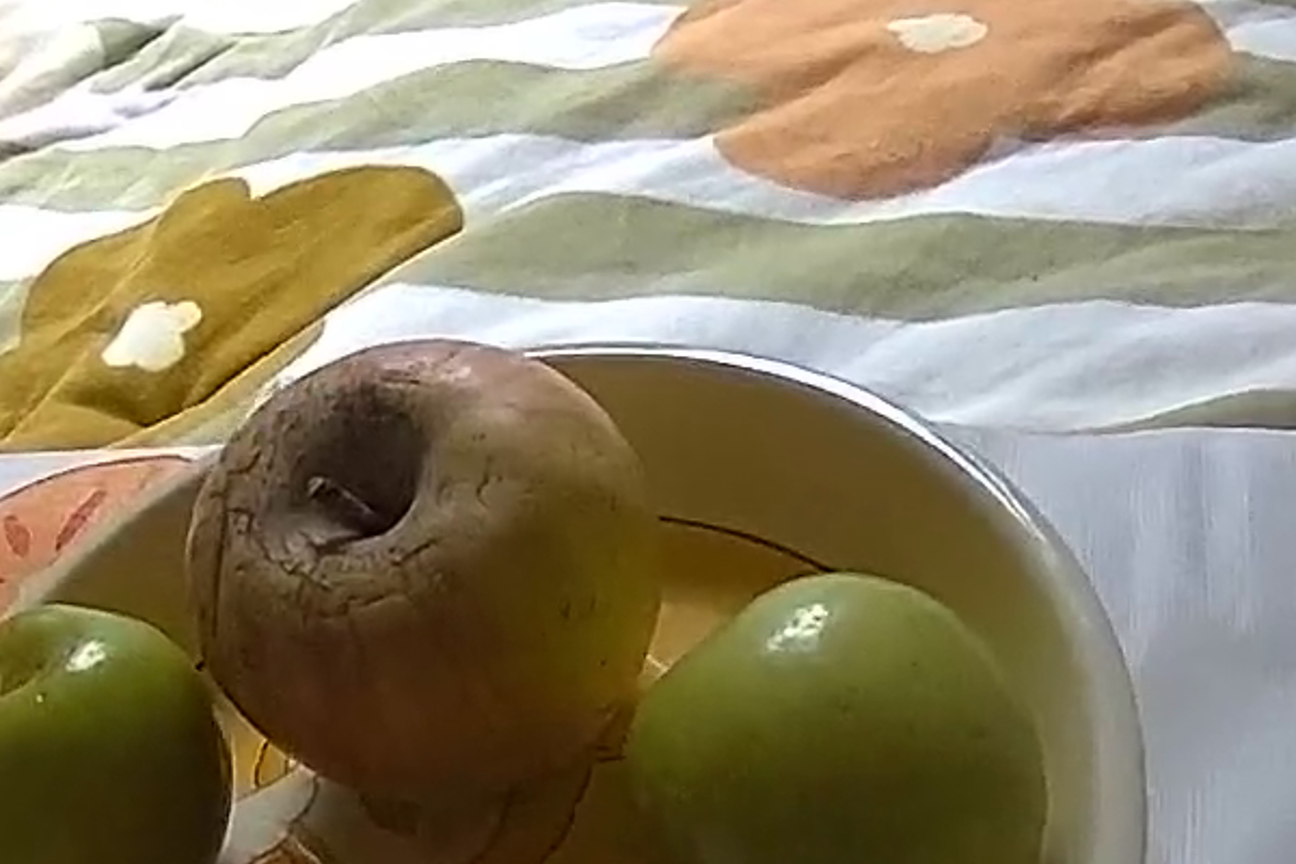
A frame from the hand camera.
To get the wrinkled brown apple at (424, 590) over to the cream bowl at (1061, 612), would it have to go right or left in the image?
right
Given a 49mm finger opening, is the wrinkled brown apple at (424, 590) too wide? Yes or no?
yes
